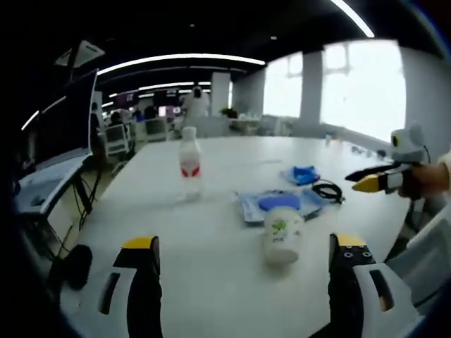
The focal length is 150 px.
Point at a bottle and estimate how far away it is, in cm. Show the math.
Position in the image: (190, 151)
Endpoints: (179, 163), (200, 161)
Size in pixels = √((200 − 179)² + (163 − 161)²) = 21 px
Real size ≈ 4.9 cm
Distance from the camera = focal length × real size / size in pixels = 150 × 4.9 / 21 = 35.0 cm
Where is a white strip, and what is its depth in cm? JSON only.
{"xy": [194, 55], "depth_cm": 293.5}
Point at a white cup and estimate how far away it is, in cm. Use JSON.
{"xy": [282, 221], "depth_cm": 22.0}
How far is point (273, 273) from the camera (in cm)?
18.9
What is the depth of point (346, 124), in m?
2.054
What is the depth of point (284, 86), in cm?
340.2
